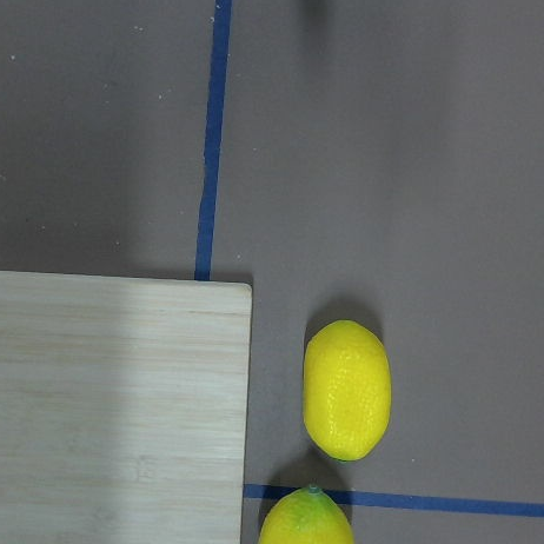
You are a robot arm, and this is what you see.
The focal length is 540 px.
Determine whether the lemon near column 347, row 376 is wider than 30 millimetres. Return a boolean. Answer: true
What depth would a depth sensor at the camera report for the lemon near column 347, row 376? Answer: I'd estimate 314 millimetres.
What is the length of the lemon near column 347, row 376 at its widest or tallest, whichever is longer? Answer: Probably 81 millimetres.
